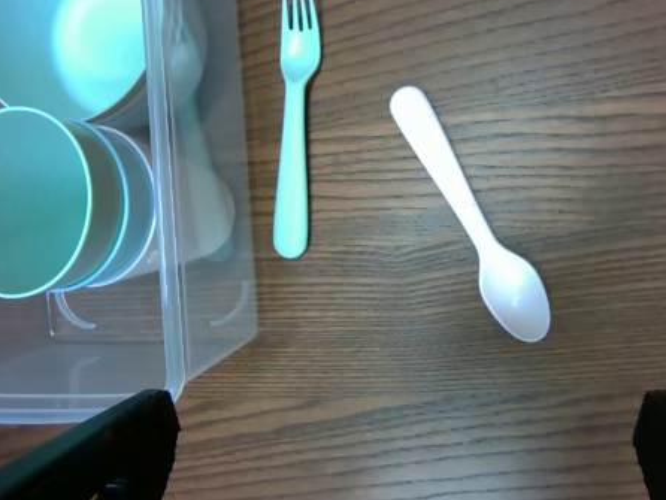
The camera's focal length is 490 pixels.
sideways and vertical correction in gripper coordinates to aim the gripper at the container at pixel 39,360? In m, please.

Left 0.235 metres, down 0.129 metres.

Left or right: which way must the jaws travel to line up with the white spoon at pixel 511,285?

Right.

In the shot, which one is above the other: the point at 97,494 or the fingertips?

The fingertips.

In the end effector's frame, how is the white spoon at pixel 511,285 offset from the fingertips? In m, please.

Right 0.061 metres, down 0.061 metres, forward 0.161 metres.

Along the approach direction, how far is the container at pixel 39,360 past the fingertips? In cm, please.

17.9 centimetres.

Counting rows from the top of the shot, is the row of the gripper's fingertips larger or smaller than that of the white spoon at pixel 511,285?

Larger.

